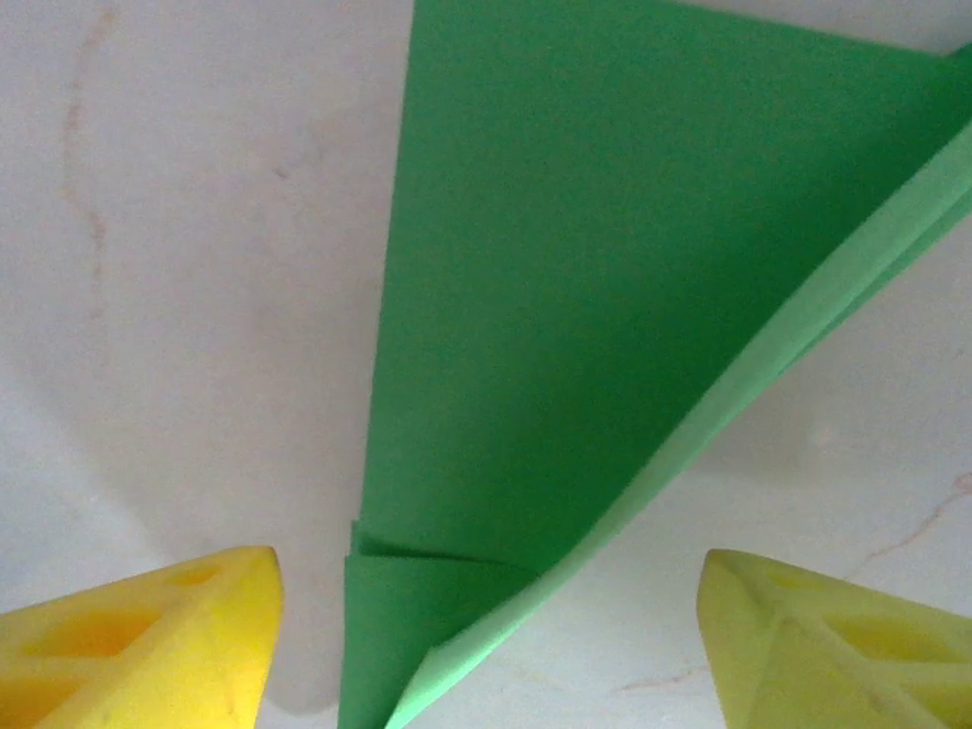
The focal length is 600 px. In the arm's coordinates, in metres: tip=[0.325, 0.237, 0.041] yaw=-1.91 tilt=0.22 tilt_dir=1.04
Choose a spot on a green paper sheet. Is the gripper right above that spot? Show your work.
Green paper sheet: at (653, 193)
Going straight down, the gripper lands at: (519, 487)
Error right in the image ≈ 0.019 m
Error up in the image ≈ 0.055 m
Image right, in the arm's axes = (cos(yaw), sin(yaw)) = (cos(-1.91), sin(-1.91)) = (-0.333, -0.943)
Image up, in the arm's axes = (-sin(yaw), cos(yaw)) = (0.943, -0.333)
Move = error right × image right + error up × image up = 0.019 × (-0.333, -0.943) + 0.055 × (0.943, -0.333) = (0.046, -0.036) m
Goal = tip + move = (0.325, 0.237) + (0.046, -0.036) = (0.371, 0.201) m
Length of the move = √(0.046² + (-0.036)²) = 0.058 m
Lined up (within 0.02 m)? 0.058 ≥ 0.02, so no
